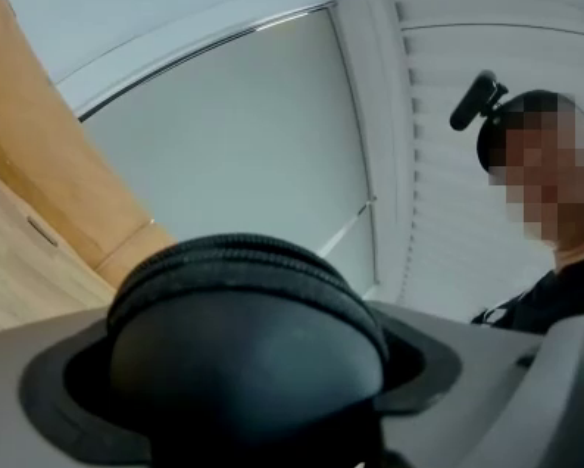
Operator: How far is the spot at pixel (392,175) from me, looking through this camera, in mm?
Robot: 1959 millimeters
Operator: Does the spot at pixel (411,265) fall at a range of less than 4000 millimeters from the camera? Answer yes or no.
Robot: yes
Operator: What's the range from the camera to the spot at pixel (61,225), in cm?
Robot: 44.4 centimeters
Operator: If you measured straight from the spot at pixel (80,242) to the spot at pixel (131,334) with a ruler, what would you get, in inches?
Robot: 28.5 inches
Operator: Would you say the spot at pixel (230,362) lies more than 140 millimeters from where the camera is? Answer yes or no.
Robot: no
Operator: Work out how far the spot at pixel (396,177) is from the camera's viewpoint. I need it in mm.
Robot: 1943 millimeters
